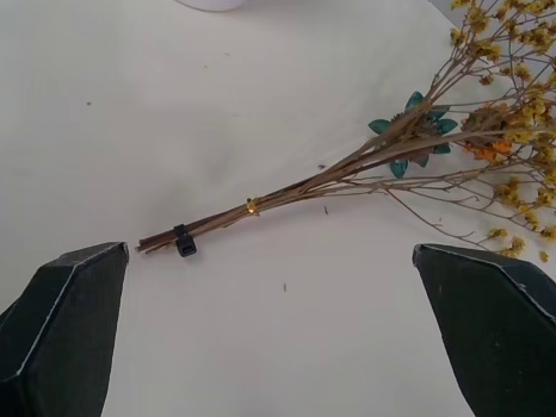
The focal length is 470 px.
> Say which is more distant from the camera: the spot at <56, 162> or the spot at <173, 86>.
spot at <173, 86>
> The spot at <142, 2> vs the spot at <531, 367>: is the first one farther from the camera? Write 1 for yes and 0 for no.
1
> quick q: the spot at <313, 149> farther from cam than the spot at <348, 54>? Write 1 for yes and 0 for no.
0
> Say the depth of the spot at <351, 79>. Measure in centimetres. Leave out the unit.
33.2
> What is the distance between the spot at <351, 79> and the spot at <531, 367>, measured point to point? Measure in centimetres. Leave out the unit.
28.3
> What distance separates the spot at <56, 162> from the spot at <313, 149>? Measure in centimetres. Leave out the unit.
14.6
